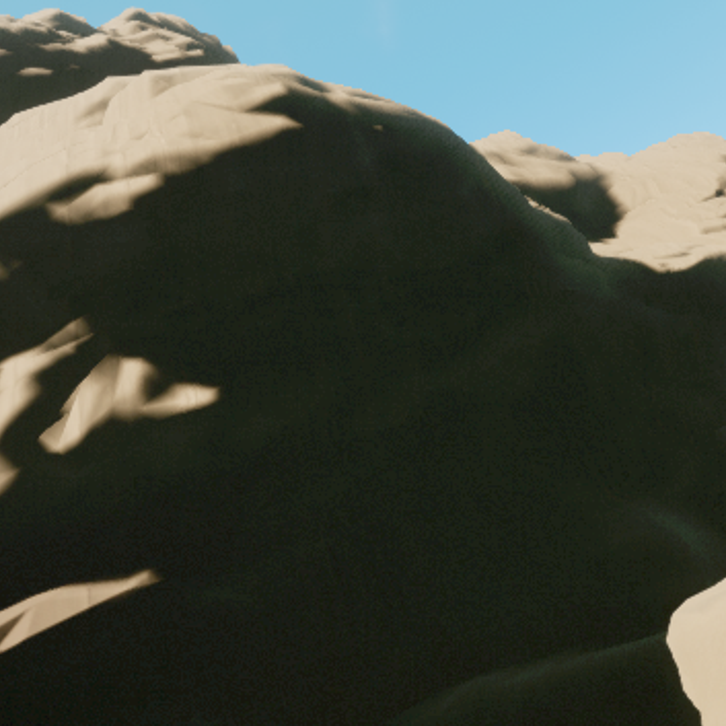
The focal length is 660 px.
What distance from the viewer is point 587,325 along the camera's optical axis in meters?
37.9

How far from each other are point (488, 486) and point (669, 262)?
26060mm

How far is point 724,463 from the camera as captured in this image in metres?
34.2

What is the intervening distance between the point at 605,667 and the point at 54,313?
2642 cm

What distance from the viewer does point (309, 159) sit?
30886 millimetres

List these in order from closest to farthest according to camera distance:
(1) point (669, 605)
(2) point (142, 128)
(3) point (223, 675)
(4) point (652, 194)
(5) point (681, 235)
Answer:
(3) point (223, 675) < (1) point (669, 605) < (2) point (142, 128) < (5) point (681, 235) < (4) point (652, 194)

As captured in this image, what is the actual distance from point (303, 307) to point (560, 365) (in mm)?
15322

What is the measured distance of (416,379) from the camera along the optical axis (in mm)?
30881

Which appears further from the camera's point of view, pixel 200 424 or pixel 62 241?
pixel 62 241

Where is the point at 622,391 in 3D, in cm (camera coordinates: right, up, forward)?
(1435, -145, 3572)

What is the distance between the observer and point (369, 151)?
34.6 meters

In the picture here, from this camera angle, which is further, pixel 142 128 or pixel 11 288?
pixel 142 128

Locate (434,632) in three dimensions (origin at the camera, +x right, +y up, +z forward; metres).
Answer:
(2.59, -9.12, 23.91)

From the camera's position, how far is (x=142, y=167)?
2681cm

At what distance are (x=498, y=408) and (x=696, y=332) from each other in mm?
17374

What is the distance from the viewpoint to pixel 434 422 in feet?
98.1

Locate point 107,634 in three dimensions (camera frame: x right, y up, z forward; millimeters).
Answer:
(-7923, -8359, 22662)

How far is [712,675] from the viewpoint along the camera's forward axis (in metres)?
10.1

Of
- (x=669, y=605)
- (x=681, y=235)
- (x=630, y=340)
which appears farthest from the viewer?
(x=681, y=235)

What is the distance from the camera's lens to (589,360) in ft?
120

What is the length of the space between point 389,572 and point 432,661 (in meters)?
3.39

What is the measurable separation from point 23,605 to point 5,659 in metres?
1.48

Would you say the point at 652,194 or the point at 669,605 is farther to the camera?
the point at 652,194
